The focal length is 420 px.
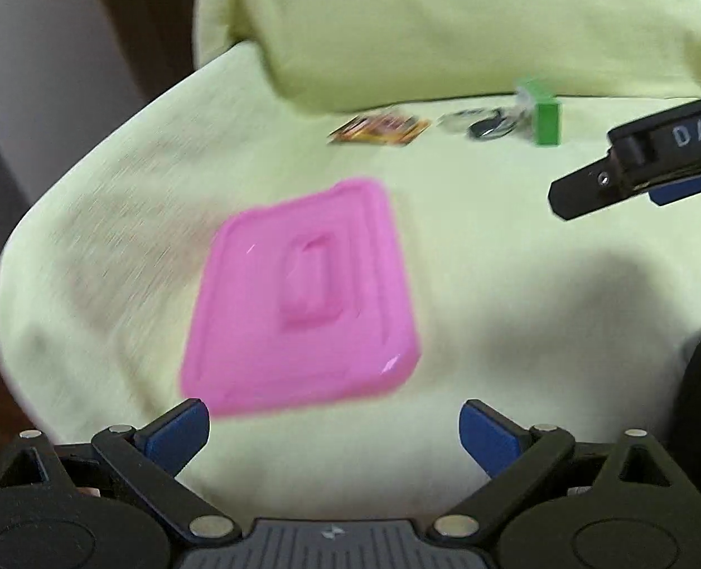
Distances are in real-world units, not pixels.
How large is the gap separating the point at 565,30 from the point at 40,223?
687mm

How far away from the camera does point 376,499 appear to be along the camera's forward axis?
0.23m

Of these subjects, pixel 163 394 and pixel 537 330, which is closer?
pixel 537 330

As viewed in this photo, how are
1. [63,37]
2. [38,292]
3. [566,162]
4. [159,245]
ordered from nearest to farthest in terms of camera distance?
[38,292]
[159,245]
[566,162]
[63,37]

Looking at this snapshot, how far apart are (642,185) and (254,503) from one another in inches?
10.94

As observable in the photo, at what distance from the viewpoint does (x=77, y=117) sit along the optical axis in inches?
56.59

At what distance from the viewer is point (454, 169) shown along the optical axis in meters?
0.42

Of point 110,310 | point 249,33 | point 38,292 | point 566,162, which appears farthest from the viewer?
point 249,33

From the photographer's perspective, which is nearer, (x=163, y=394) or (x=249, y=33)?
(x=163, y=394)

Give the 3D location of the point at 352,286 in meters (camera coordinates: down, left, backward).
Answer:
(0.001, -0.001, -0.320)

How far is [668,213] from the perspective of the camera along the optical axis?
1.008ft

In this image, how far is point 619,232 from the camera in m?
0.30

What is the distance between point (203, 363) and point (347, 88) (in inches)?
19.73

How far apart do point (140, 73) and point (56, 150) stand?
0.76 metres

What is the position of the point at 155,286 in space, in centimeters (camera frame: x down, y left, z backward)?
(0.0, 16.6, -32.7)

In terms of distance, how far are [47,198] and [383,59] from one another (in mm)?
505

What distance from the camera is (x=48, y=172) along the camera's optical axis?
1312mm

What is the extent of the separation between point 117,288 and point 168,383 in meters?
0.09

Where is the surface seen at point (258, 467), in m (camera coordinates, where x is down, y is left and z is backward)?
(0.121, 0.061, -0.253)

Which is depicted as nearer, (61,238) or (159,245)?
(61,238)

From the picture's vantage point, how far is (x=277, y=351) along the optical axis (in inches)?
11.46

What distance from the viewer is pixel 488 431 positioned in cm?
10.8

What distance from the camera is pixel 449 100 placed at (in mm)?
606
